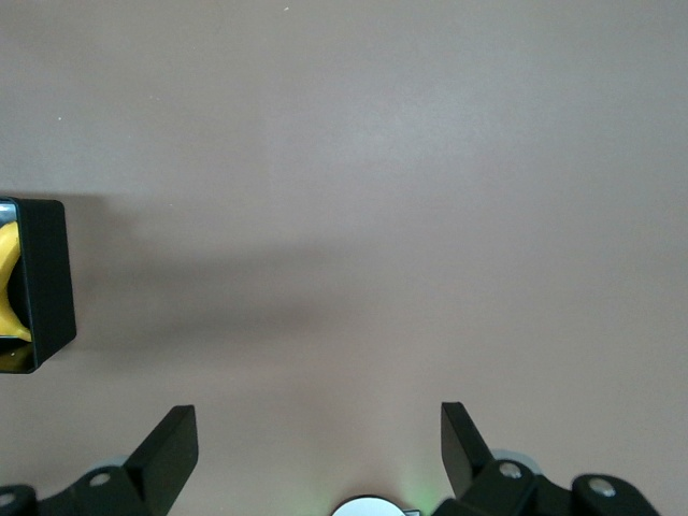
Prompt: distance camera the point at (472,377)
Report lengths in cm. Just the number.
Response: 67.2

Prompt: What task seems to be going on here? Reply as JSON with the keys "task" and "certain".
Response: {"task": "unclear; the gripper is open and empty above a mostly bare surface, possibly before or after handling an object", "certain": false}

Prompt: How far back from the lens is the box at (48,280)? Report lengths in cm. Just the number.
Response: 58.1

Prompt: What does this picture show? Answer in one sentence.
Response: A plain greyish surface is seen from a gripper's camera, with two black gripper fingers at the bottom and a dark container holding something yellow and curved, like a banana, at the left edge.

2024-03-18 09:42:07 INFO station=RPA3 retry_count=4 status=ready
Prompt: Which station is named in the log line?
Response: RPA3

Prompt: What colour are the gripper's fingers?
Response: Black

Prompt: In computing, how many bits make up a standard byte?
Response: Eight bits

